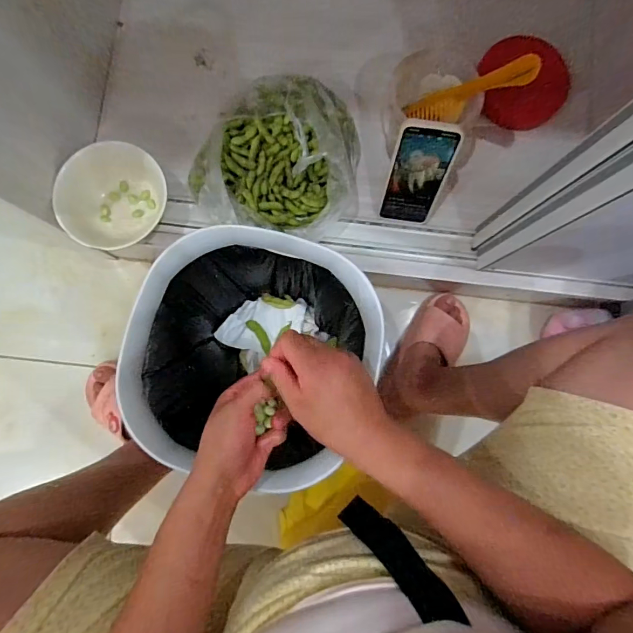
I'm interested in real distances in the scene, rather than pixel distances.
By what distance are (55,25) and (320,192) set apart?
1.328 feet

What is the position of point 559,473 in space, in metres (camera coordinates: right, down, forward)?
(0.209, 0.135, 0.349)

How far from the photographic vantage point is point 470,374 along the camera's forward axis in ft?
1.694

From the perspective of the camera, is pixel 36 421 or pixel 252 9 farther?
pixel 36 421

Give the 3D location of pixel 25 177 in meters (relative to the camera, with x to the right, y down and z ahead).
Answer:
(-0.365, -0.174, 0.510)

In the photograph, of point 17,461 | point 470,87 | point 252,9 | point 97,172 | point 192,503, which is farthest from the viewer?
point 17,461

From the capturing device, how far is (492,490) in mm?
332

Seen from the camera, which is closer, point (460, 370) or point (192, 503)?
point (192, 503)

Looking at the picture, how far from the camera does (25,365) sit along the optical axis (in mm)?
719

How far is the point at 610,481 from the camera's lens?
32.8 centimetres

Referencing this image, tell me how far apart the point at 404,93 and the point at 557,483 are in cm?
52.6

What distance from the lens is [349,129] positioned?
613 millimetres

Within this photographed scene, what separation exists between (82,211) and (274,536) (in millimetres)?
625

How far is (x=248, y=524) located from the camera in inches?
28.60

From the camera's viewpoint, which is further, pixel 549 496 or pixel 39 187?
pixel 39 187

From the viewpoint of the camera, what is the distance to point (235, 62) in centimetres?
66.0

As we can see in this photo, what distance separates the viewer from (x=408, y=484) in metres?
0.319

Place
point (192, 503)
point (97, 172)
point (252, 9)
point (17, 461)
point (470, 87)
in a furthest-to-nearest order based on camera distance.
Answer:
point (17, 461) > point (252, 9) > point (97, 172) > point (470, 87) > point (192, 503)

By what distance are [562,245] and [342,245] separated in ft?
0.972

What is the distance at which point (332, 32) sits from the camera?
676 mm

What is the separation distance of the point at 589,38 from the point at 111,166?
2.542 ft

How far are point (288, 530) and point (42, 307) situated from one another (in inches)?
23.22

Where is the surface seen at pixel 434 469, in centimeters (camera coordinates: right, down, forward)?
(9.3, 12.1, 32.0)
